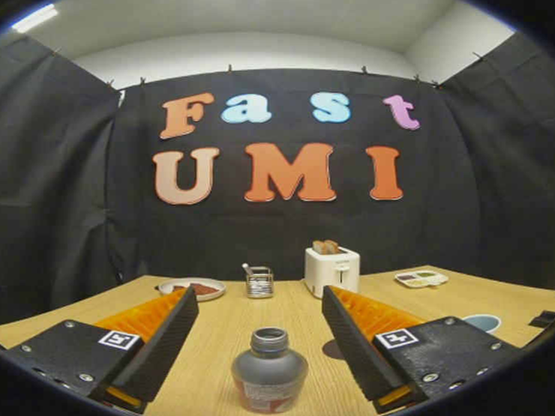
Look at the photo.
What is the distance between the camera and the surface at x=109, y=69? Depth: 111.0cm.
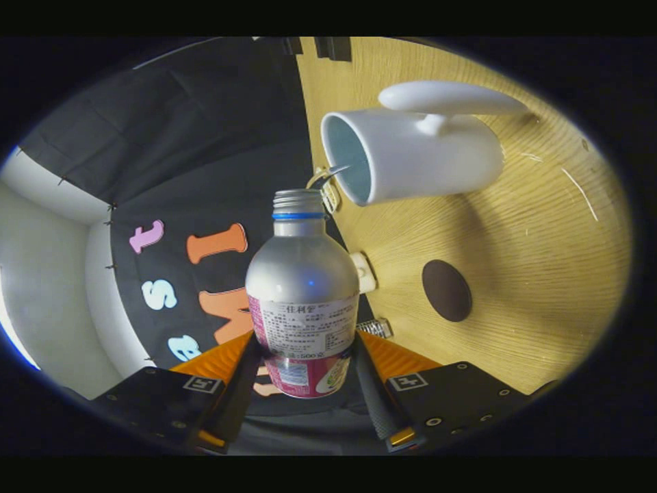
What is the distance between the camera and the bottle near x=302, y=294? Depth: 9.6cm.
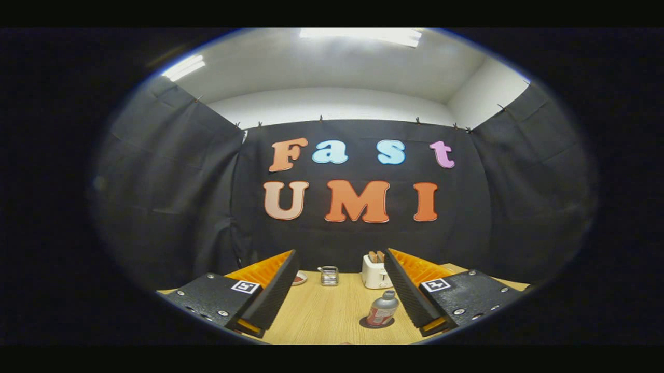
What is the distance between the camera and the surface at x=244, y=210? Depth: 89.5cm.
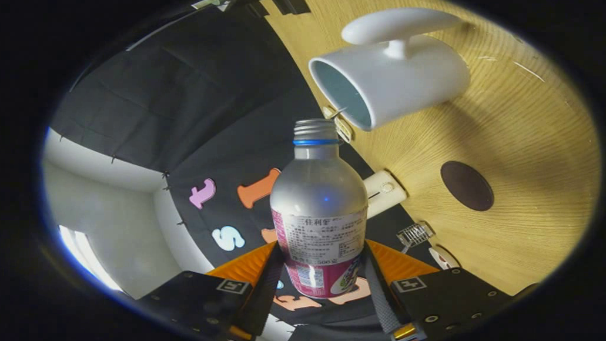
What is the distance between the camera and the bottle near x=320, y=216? Depth: 9.7cm.
